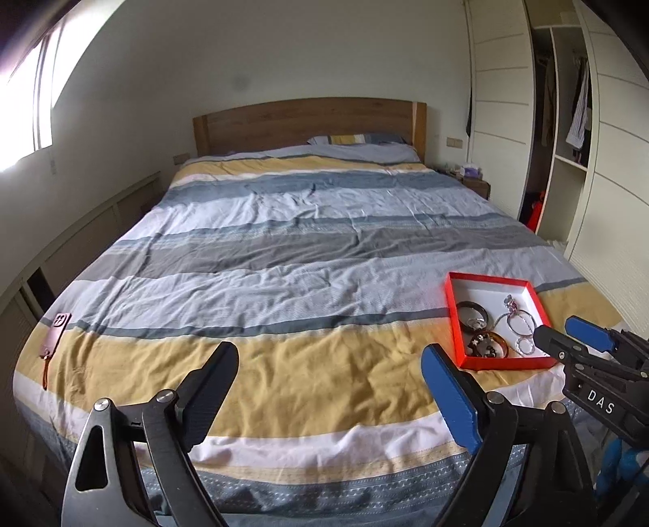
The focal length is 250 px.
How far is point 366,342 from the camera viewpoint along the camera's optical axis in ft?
1.25

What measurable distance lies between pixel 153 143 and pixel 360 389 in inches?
95.31

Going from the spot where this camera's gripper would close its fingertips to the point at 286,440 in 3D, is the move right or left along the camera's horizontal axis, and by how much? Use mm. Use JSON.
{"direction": "left", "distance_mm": 52}

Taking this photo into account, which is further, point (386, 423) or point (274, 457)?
point (386, 423)

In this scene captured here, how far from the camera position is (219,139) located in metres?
1.63

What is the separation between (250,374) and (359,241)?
1.467ft

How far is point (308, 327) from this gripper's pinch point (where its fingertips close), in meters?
0.28

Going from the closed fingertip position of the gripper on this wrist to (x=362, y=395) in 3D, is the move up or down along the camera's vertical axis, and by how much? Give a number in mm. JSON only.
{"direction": "down", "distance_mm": 120}

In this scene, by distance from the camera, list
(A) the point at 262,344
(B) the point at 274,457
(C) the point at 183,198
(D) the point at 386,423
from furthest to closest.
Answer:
1. (C) the point at 183,198
2. (A) the point at 262,344
3. (D) the point at 386,423
4. (B) the point at 274,457

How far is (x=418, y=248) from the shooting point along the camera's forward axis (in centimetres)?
61.3

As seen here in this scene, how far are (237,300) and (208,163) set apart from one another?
1.36m

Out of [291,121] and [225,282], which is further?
[291,121]

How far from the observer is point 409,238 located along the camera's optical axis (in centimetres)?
66.5

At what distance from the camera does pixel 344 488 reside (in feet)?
0.65

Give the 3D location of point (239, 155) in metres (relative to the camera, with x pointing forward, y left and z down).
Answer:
(1.471, 0.608, -0.813)

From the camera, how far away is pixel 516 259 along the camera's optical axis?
55.3 cm

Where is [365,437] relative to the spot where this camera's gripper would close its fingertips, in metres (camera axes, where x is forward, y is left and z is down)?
(0.120, -0.042, 0.156)

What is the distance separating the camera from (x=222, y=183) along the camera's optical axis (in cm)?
124.0

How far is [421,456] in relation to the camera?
22.3cm

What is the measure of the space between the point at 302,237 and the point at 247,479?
1.897 ft

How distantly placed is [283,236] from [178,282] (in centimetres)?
31.0

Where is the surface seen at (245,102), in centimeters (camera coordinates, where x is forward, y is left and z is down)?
(152.6, 66.0, -136.0)

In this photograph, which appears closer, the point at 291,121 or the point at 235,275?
the point at 235,275

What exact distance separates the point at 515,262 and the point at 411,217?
37.2 centimetres

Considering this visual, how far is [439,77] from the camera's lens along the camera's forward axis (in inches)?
57.65

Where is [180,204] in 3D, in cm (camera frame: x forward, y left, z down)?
(102.6, 73.0, -35.2)

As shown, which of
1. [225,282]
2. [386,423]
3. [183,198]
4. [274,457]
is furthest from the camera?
[183,198]
